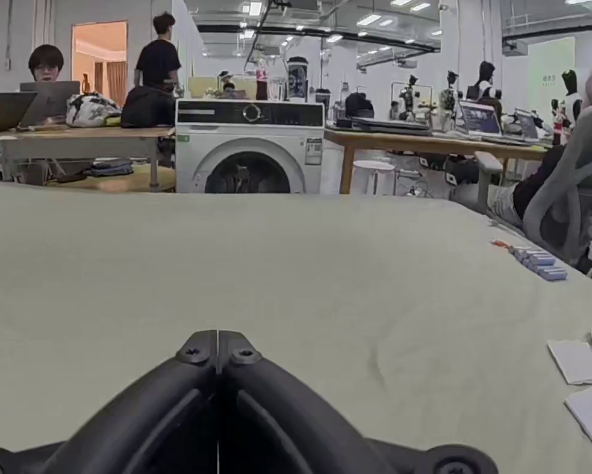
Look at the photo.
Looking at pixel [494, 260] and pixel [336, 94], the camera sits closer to pixel [494, 260].
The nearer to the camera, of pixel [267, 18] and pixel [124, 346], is pixel [124, 346].
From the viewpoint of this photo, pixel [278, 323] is 425 mm away.
